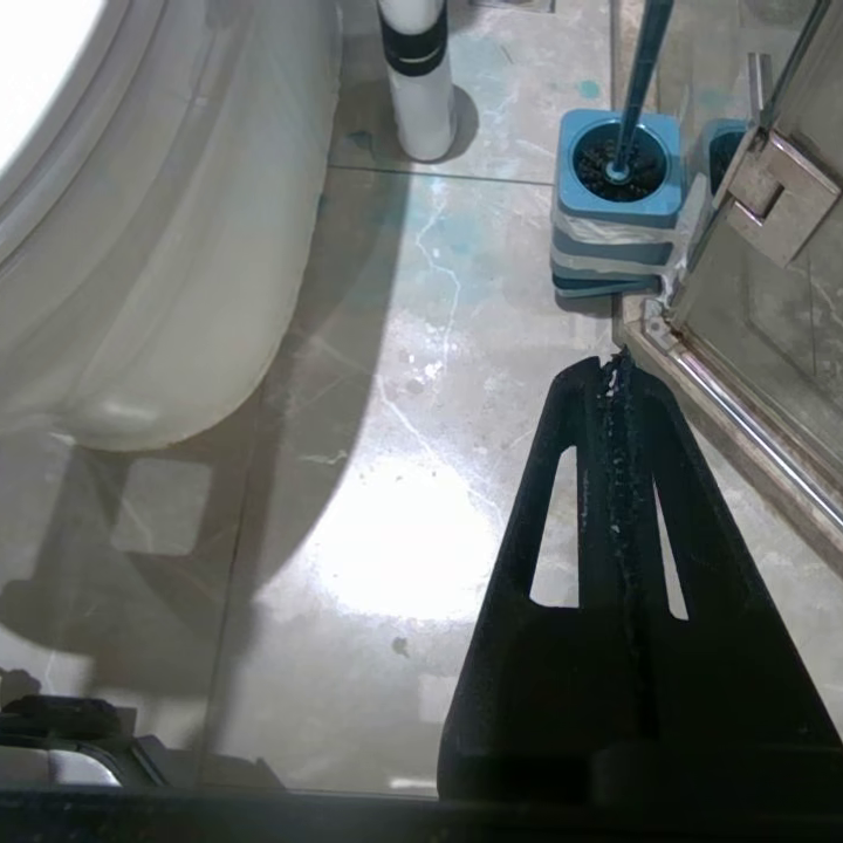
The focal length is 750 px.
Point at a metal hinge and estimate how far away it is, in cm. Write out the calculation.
Position in the image: (778, 191)
Edges: (732, 164), (816, 227)
Size in the image = √((816 - 732)² + (227 - 164)²) = 105 px
Actual size ≈ 6.6 cm
Depth = focal length · actual size / size in the image = 750 · 6.6 / 105 = 47.1 cm
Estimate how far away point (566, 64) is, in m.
0.868
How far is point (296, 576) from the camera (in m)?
0.667
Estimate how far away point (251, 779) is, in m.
0.600
